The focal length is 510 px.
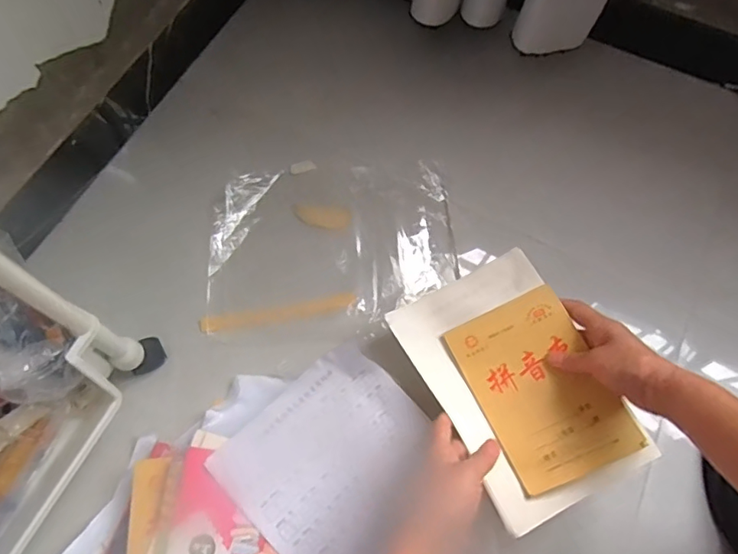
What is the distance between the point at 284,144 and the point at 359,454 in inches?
17.83

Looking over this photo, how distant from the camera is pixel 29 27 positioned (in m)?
0.522

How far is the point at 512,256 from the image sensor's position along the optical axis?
0.599 meters

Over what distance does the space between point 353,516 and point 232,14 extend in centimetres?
75.6

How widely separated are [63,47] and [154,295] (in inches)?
12.11

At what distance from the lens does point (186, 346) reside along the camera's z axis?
605 mm

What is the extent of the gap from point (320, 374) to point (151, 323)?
0.218m

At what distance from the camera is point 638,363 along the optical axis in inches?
18.58

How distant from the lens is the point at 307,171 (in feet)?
2.358

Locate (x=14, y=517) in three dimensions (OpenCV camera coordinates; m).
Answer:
(-0.337, 0.229, 0.458)

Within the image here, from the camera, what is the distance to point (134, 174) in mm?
686

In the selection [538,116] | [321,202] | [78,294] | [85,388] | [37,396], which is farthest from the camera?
[538,116]

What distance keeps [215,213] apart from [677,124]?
2.255 feet

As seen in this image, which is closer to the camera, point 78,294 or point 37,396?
point 37,396

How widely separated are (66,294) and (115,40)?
33.3 cm

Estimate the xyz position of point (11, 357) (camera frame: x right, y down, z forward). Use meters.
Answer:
(-0.315, 0.071, 0.422)

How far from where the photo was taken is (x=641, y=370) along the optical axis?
0.468 meters

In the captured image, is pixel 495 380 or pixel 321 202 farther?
pixel 321 202

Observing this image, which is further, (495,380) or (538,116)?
(538,116)

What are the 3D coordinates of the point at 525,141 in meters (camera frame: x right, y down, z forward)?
(0.233, -0.204, 0.781)

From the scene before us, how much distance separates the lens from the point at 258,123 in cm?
76.3

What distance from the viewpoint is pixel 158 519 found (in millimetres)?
494

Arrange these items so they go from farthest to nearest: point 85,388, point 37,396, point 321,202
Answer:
point 321,202 → point 85,388 → point 37,396
